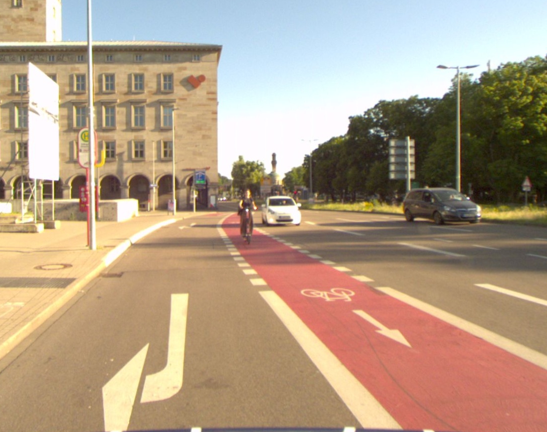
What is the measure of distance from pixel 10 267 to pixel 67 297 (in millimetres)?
3451

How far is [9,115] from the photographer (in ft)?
165

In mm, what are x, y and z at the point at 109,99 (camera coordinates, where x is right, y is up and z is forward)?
(-20274, 14221, 52330)

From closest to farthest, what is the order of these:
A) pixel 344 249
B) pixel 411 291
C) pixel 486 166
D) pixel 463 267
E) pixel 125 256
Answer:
pixel 411 291 → pixel 463 267 → pixel 125 256 → pixel 344 249 → pixel 486 166

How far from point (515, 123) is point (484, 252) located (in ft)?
155

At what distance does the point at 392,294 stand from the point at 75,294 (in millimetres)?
5280

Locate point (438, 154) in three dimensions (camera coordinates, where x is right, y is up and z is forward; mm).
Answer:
(19276, 7649, 59449)

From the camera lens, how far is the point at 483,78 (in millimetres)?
86328

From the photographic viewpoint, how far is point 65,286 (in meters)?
7.76

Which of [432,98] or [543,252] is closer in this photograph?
[543,252]

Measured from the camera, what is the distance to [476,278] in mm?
9439

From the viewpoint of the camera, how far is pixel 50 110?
1913 centimetres

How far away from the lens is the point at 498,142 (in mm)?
63969

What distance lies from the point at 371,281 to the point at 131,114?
50210 mm

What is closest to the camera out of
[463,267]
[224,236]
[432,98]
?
[463,267]

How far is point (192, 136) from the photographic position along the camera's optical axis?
5476 centimetres

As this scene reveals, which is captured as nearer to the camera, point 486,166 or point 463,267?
point 463,267

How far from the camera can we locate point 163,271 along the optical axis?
10032 millimetres

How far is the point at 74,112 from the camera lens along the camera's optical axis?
51.8 m

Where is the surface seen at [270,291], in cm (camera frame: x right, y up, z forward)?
(-14, -131, 813)

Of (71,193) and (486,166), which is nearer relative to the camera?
(71,193)

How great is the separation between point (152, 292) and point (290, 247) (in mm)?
6912

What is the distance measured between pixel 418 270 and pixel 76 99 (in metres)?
51.9
